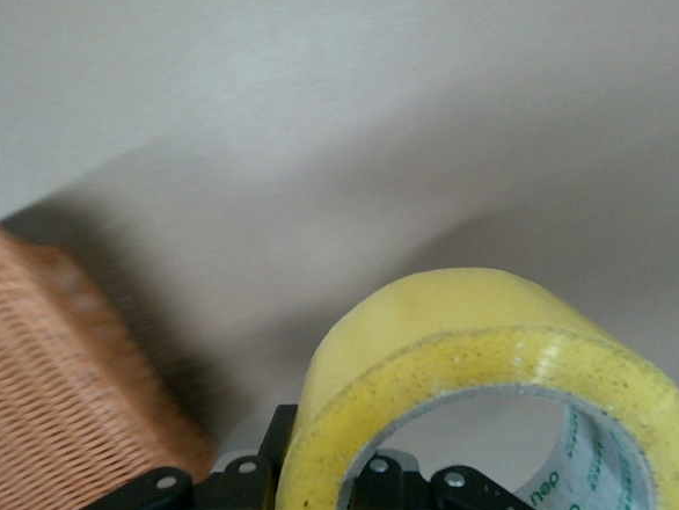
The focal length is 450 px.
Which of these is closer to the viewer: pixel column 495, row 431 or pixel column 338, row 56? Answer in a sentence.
Pretty sure it's pixel column 338, row 56.
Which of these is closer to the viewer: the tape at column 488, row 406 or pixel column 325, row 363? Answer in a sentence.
Pretty sure it's pixel column 325, row 363.
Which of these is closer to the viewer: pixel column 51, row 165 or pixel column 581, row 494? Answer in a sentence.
Pretty sure it's pixel column 581, row 494.
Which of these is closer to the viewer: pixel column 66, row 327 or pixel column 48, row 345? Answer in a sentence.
Pretty sure it's pixel column 66, row 327.
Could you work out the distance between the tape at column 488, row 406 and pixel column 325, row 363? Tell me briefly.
Around 18.4 cm, point to point.
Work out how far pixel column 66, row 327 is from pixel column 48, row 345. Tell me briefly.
Best guess: 9.1 cm.
